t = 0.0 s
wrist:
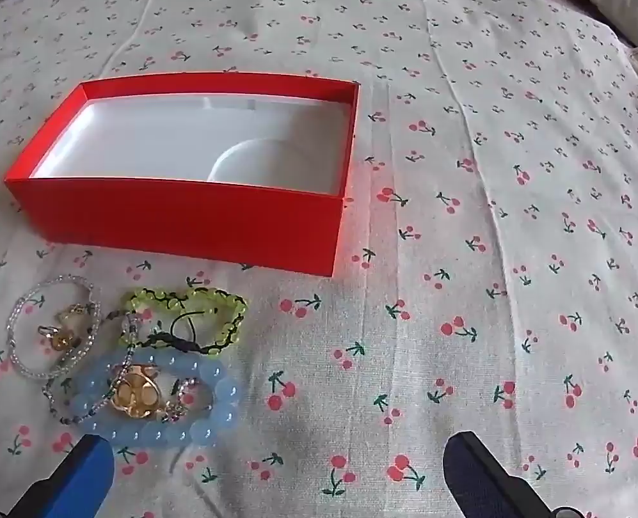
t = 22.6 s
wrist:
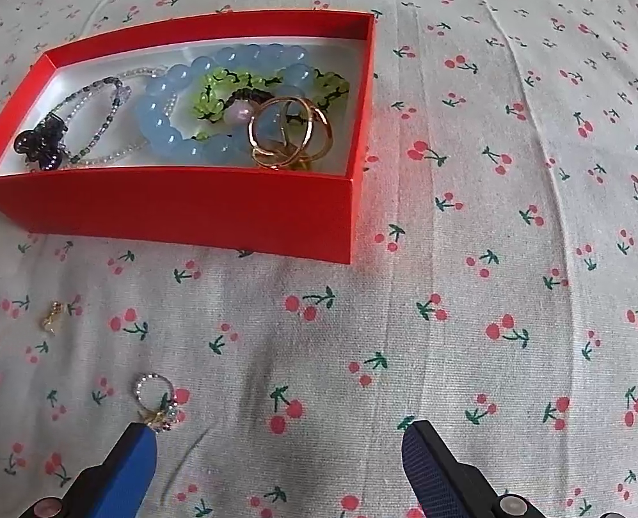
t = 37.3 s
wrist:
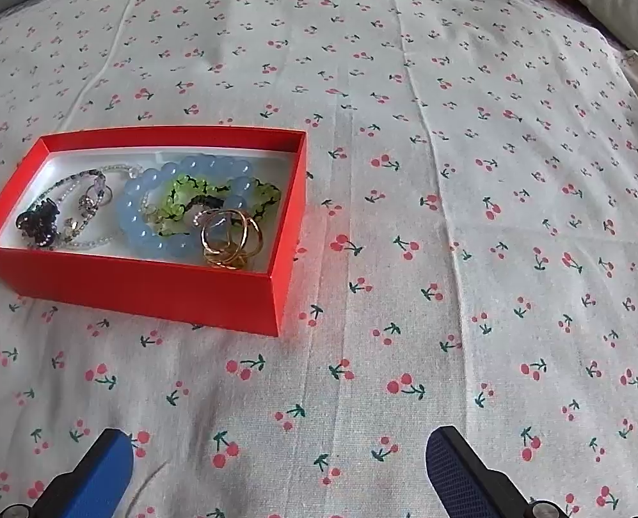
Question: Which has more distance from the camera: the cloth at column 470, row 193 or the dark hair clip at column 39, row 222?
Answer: The cloth.

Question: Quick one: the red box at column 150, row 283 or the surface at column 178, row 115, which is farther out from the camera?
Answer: The surface at column 178, row 115.

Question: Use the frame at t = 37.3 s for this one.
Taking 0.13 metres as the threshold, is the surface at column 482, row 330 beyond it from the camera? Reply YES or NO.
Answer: YES.

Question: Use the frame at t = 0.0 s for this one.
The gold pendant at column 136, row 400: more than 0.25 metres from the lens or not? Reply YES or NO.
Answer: NO.

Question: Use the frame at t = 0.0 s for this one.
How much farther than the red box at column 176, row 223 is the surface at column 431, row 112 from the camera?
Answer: 0.093 metres.

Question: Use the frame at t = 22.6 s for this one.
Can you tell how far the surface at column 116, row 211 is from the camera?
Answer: 0.140 metres.

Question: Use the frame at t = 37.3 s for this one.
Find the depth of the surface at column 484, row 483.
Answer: 0.075 metres.

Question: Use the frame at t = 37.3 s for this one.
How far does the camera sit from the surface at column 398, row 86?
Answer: 0.314 metres.

